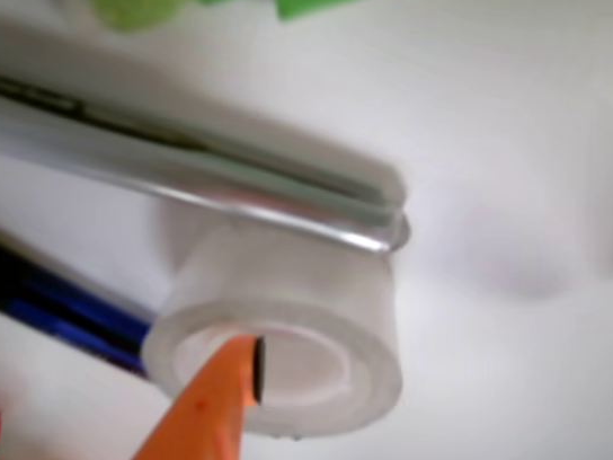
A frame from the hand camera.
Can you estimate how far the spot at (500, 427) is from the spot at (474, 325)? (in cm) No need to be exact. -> 5 centimeters
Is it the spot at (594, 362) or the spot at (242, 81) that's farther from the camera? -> the spot at (594, 362)
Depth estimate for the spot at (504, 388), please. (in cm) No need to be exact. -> 10 centimeters
